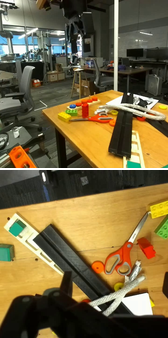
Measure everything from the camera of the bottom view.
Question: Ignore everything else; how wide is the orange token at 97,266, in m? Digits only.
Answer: 0.040

